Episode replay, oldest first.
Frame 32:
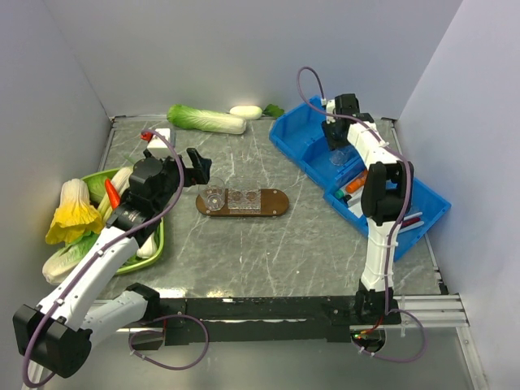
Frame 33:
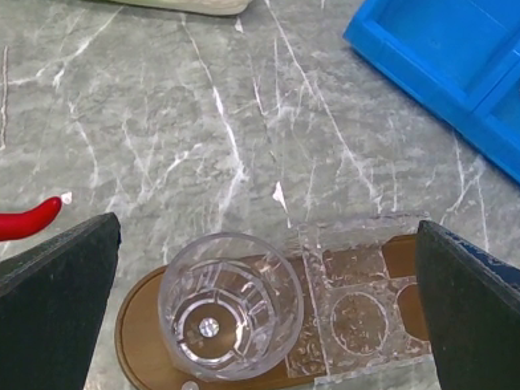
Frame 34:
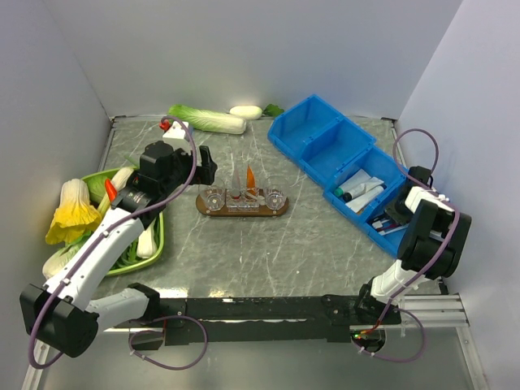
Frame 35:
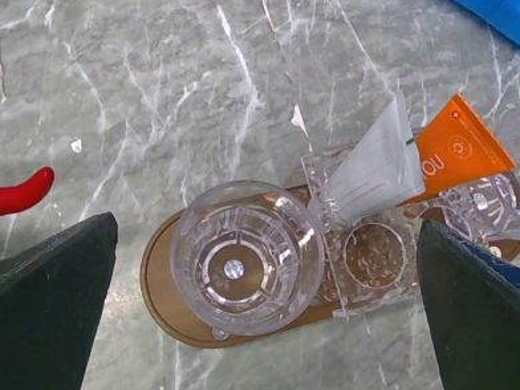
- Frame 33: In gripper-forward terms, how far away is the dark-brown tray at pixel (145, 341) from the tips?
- 5.2 centimetres
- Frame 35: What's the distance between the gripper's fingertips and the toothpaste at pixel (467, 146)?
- 15.9 centimetres
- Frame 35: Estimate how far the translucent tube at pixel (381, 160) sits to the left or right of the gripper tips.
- right by 5.1 centimetres
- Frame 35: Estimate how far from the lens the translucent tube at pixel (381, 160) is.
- 25.6 centimetres
